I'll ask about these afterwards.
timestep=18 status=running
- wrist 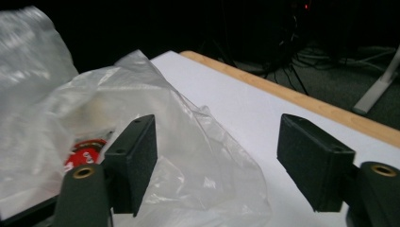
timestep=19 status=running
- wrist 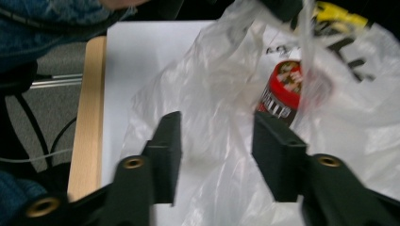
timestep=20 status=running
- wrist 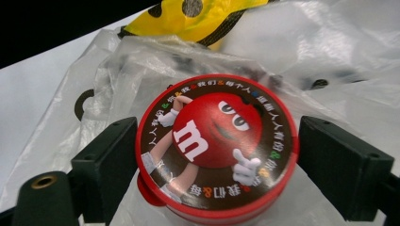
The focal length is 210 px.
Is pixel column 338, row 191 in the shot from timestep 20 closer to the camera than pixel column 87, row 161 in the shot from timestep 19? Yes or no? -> Yes.
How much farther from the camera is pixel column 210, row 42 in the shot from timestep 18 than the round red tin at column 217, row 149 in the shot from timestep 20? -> 1360 mm.
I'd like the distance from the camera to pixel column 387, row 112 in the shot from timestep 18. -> 1153 mm.
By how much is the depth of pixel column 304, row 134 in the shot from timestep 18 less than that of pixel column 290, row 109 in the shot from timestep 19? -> 134 mm.
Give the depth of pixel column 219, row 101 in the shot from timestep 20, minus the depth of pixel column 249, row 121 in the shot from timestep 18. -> -231 mm.
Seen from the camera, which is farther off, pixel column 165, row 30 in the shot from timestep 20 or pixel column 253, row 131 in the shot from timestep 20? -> Pixel column 165, row 30 in the shot from timestep 20.
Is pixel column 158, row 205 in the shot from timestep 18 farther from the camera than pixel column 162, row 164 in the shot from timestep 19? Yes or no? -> Yes.
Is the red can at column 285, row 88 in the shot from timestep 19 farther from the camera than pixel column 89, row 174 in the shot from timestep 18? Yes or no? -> Yes.
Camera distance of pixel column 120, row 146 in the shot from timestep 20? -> 69 mm.
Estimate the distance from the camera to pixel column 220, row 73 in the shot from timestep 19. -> 302 mm.
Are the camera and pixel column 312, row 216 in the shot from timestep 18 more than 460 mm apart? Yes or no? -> No.
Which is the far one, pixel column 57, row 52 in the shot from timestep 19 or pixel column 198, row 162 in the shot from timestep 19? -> Pixel column 57, row 52 in the shot from timestep 19.
